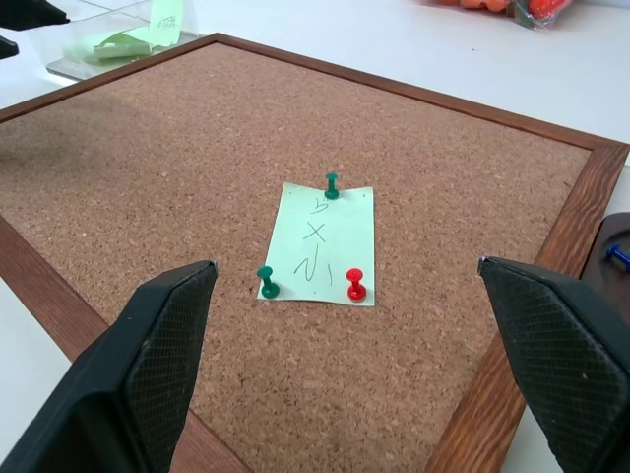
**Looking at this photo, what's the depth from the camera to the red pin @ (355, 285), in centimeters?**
16.3 centimeters from the camera.

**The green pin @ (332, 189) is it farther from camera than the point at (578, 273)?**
Yes

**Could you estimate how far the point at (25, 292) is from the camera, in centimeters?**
17.1 centimeters, roughly.

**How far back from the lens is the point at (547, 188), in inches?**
The camera is 8.4 inches from the point at (547, 188).

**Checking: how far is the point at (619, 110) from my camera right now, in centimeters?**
About 29.2 centimeters from the camera.

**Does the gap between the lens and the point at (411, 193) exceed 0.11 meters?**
Yes

